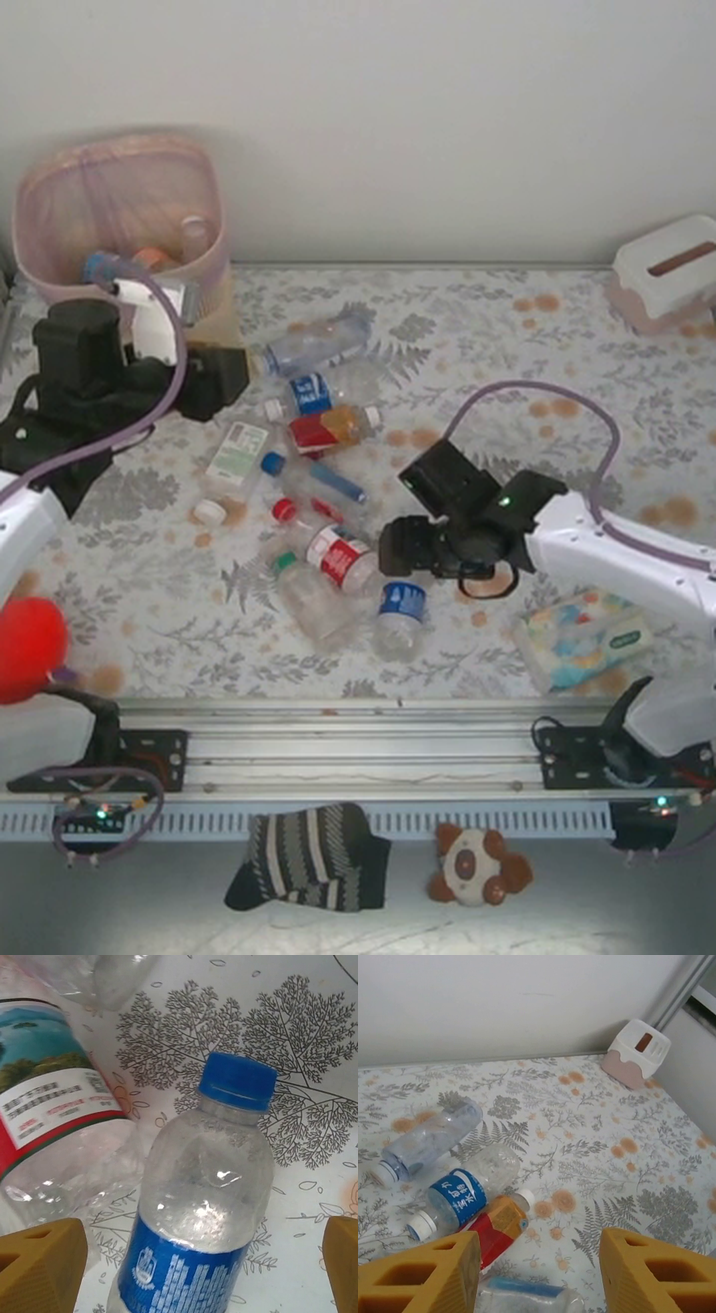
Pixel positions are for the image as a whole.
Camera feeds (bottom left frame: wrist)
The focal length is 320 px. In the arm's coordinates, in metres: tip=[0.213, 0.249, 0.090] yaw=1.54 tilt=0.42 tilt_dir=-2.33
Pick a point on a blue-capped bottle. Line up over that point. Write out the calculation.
Blue-capped bottle: pixel (202, 1193)
Where the gripper would land: (227, 1197)
Error right in the image ≈ -0.010 m
Error up in the image ≈ 0.002 m
Image right, in the arm's axes = (cos(yaw), sin(yaw)) = (cos(1.54), sin(1.54)) = (0.031, 1.000)
Image up, in the arm's axes = (-sin(yaw), cos(yaw)) = (-1.000, 0.031)
Move = error right · image right + error up · image up = -0.010 · (0.031, 1.000) + 0.002 · (-1.000, 0.031) = (-0.002, -0.010) m
New position = tip + move = (0.213, 0.249) + (-0.002, -0.010) = (0.211, 0.239) m
Distance to move = √((-0.002)² + (-0.010)²) = 0.010 m
Lined up already (within 0.02 m)? 0.010 < 0.02, so yes
